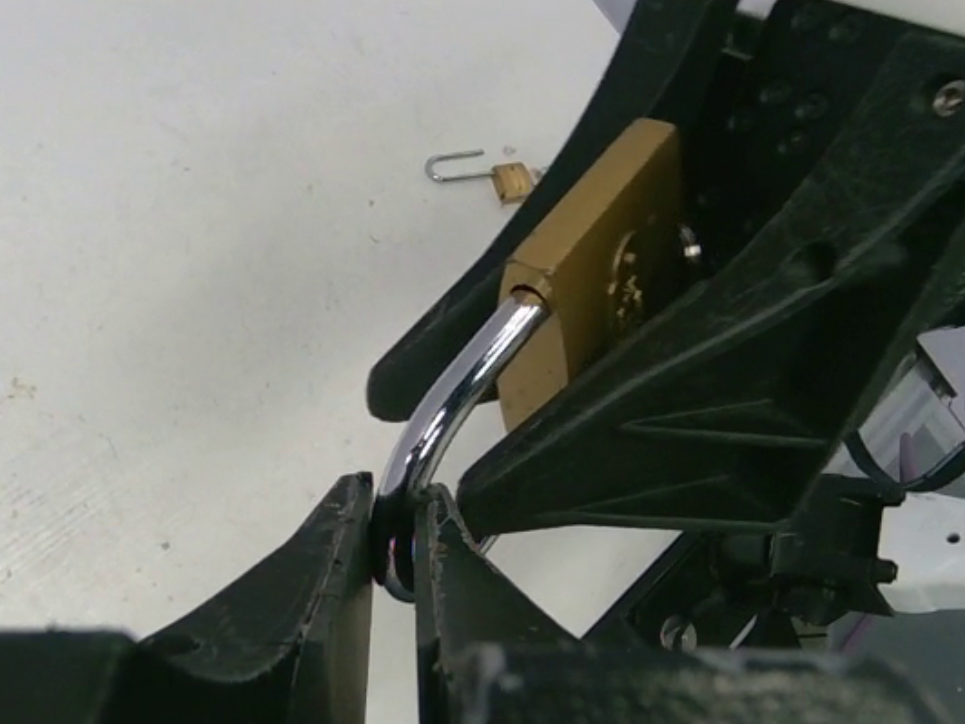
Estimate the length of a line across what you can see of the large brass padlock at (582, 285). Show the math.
Real size ≈ 5.8 cm
Endpoints: (497, 379), (681, 179)
Apparent size = √((681 - 497)² + (379 - 179)²) = 272 px
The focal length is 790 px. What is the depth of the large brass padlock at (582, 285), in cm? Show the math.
Depth = focal length × real size / apparent size = 790 × 5.8 / 272 = 16.8 cm
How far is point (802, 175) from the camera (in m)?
0.161
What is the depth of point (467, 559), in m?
0.100
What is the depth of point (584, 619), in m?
0.551
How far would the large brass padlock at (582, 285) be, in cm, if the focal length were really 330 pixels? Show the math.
Depth = focal length × real size / apparent size = 330 × 5.8 / 272 = 7.0 cm
